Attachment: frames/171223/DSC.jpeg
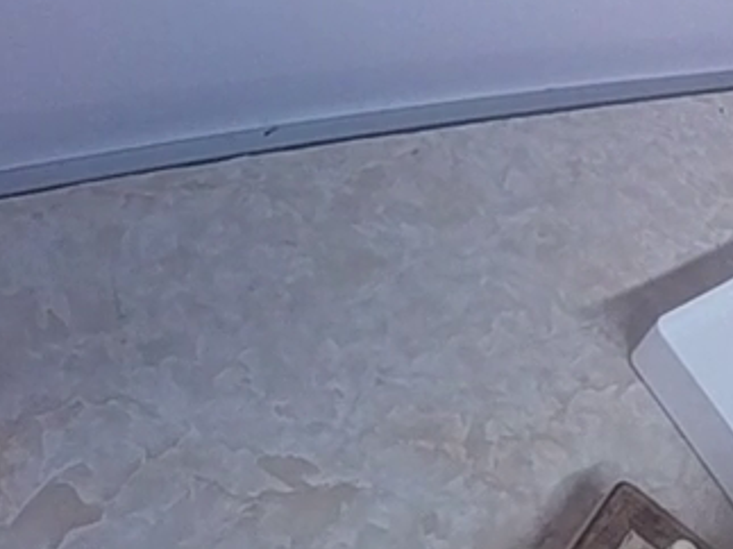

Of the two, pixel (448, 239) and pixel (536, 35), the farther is pixel (536, 35).
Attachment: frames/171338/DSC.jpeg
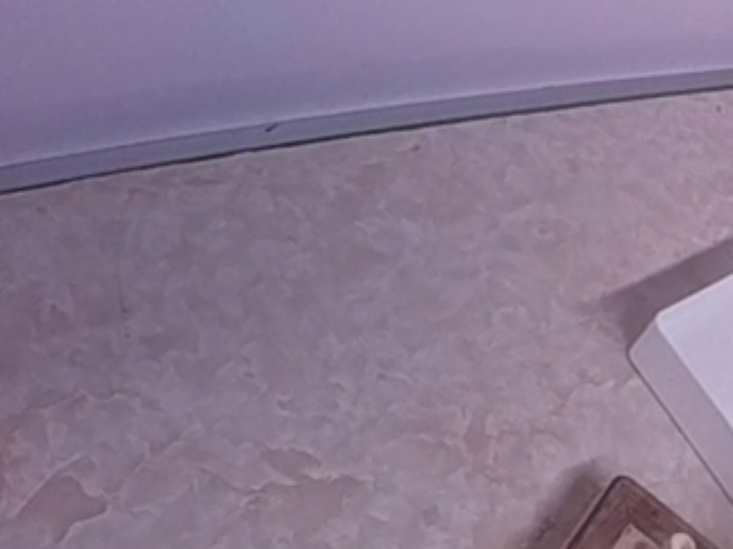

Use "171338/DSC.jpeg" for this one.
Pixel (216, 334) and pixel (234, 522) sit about 103mm from each other.
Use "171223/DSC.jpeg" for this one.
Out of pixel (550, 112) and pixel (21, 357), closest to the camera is pixel (21, 357).
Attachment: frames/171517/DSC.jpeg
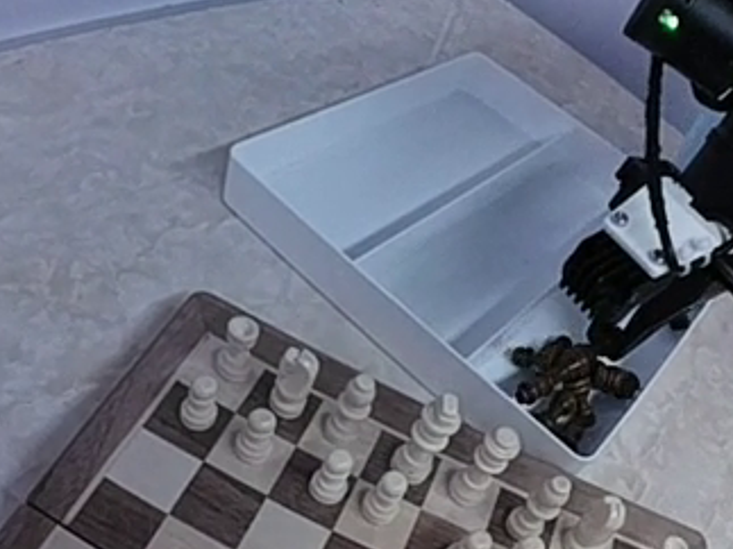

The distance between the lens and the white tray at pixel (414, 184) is 536mm.
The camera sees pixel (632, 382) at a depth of 438mm.
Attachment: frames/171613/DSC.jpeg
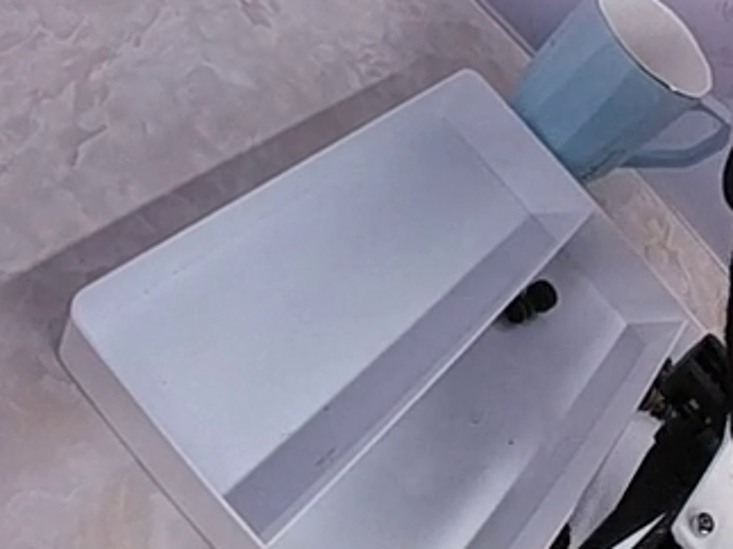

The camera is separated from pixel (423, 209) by 398mm.
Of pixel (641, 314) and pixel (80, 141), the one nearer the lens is pixel (80, 141).
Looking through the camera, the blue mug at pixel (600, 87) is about 385mm away.
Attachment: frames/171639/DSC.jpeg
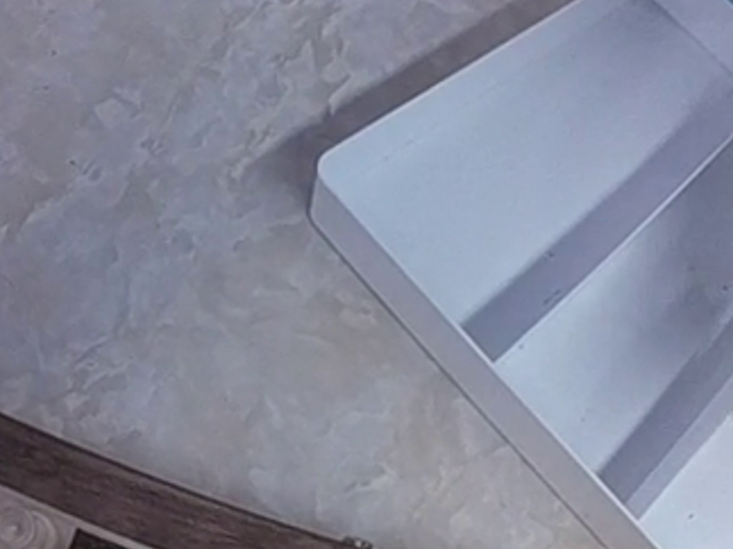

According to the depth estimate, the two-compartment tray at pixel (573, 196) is 363mm from the camera.
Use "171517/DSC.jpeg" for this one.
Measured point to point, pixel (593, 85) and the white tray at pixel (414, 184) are 285mm apart.
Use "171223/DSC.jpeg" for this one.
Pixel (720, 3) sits 624mm from the camera.
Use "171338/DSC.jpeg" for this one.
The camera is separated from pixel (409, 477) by 390mm.
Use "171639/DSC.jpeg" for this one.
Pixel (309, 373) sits 309mm from the camera.
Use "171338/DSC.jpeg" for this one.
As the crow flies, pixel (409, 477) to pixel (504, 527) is 54mm.
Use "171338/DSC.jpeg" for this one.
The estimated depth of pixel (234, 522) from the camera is 357mm.
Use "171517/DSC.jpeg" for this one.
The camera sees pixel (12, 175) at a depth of 442mm.
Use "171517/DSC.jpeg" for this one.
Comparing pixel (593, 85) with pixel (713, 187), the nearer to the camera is pixel (713, 187).
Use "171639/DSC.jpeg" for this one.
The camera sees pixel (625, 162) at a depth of 378mm.
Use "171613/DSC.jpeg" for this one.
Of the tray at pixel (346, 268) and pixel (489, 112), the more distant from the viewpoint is pixel (489, 112).
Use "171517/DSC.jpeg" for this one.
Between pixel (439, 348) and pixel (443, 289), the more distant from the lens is pixel (443, 289).
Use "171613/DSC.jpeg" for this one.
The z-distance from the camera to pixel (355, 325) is 347mm.
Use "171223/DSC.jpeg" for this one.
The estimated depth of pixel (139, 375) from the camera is 390mm.
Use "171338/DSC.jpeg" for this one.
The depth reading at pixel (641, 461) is 421mm.
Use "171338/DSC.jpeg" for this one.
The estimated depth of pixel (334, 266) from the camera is 457mm.
